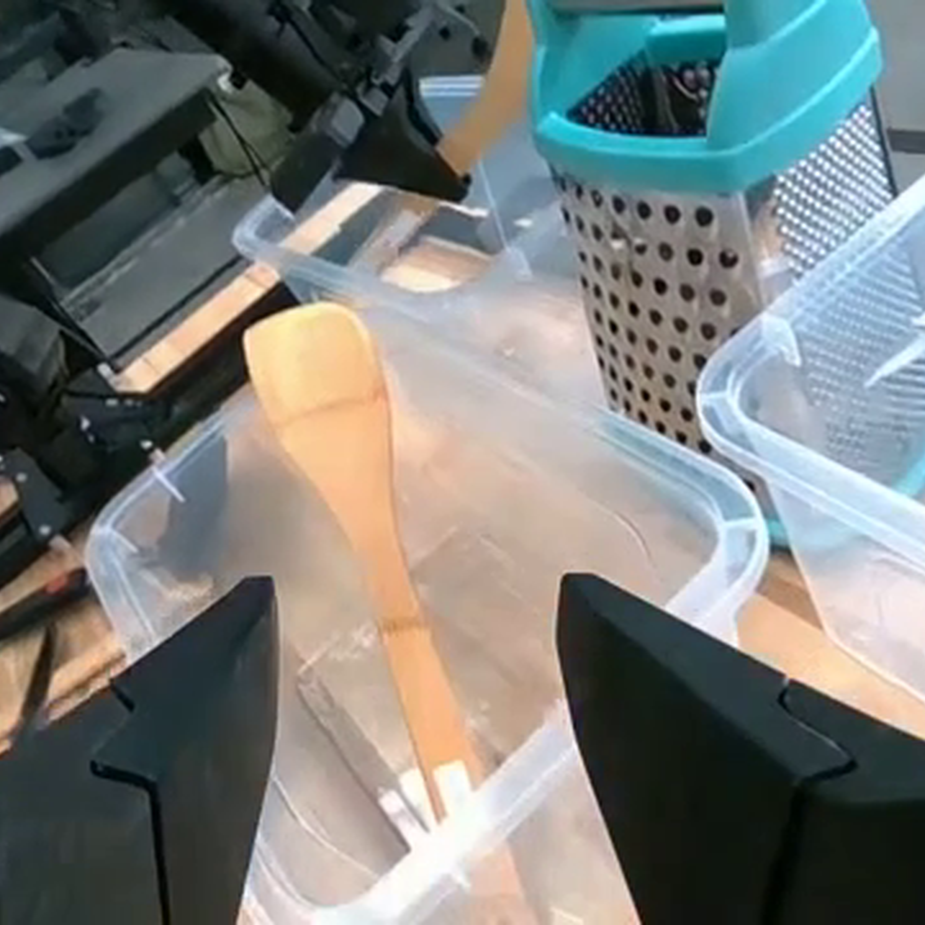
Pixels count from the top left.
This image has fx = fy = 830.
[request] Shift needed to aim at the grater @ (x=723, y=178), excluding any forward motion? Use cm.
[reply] right: 11.0 cm, up: 4.8 cm
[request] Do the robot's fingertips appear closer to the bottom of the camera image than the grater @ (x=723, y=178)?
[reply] yes
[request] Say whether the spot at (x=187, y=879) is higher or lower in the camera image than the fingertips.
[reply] lower
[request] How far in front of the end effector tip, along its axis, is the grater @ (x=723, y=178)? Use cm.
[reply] 19.0 cm
